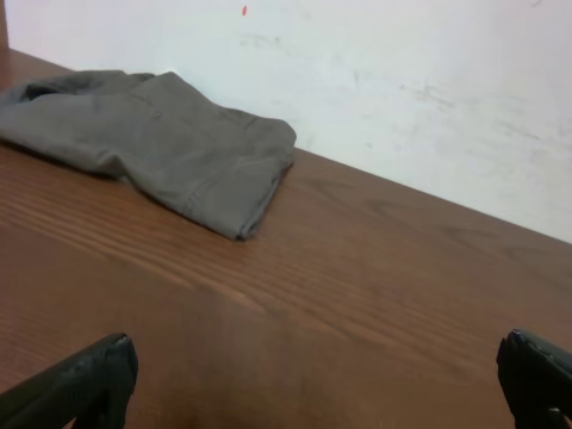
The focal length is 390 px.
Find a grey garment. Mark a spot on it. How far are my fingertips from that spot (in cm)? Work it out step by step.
Where the fingertips would meet: at (314, 352), depth ≈ 9.5 cm
Grey garment: at (131, 126), depth ≈ 42.5 cm
Ahead = object depth − fingertip depth = 42.5 − 9.5 = 33.0 cm
Right of the fingertips ≈ -20.5 cm
Down from the fingertips ≈ -13.2 cm
Distance = √(ahead² + right² + down²) = √(33.0² + (-20.5)² + (-13.2)²) = 41.0 cm
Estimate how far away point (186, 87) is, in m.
0.537
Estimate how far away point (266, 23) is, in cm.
52.6
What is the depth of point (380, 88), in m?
0.549
